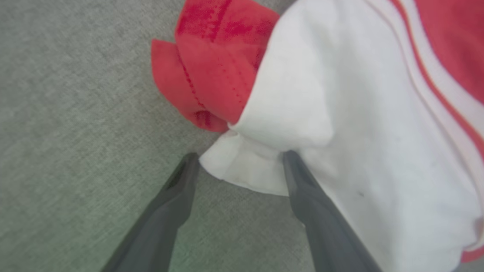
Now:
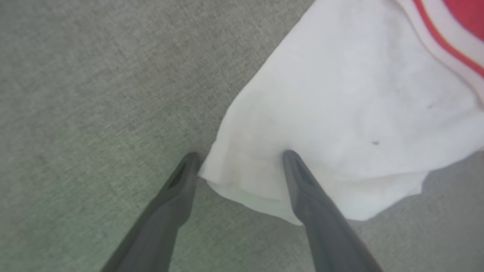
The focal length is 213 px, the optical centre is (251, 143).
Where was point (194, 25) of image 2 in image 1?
[96, 172]
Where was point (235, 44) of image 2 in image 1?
[141, 184]
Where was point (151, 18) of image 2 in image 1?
[50, 171]
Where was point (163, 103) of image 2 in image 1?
[70, 256]
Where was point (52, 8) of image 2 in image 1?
out of view
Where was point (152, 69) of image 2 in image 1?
[56, 223]
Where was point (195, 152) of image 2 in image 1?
moved
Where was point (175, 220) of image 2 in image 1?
on the gripper
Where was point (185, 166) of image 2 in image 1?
on the gripper
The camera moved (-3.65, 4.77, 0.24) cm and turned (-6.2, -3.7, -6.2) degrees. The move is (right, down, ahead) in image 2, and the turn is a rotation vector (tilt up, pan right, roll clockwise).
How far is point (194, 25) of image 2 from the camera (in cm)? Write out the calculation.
Same point in image 1: (96, 172)
Lens distortion: small
Corrected for the turn = (96, 172) rotated by (6.2, 3.7, 6.2) degrees = (116, 133)
Shift in y = 133 − 25 = 108 px
Pixels from centre = 133 − 143 = -10 px
Depth = (focal length × move down − pixels from centre × move ahead) / shift = (213 × 4.77 − (-10) × 0.24) / 108 = (1016.01 − (-2.4)) / 108 = 1018.41 / 108 = 9.4 cm
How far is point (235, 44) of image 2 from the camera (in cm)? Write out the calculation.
Same point in image 1: (141, 184)
Lens distortion: small
Corrected for the turn = (141, 184) rotated by (6.2, 3.7, 6.2) degrees = (157, 149)
Shift in y = 149 − 44 = 105 px
Pixels from centre = 149 − 143 = 6 px
Depth = (focal length × move down − pixels from centre × move ahead) / shift = (213 × 4.77 − 6 × 0.24) / 105 = (1016.01 − 1.44) / 105 = 1014.57 / 105 = 9.7 cm
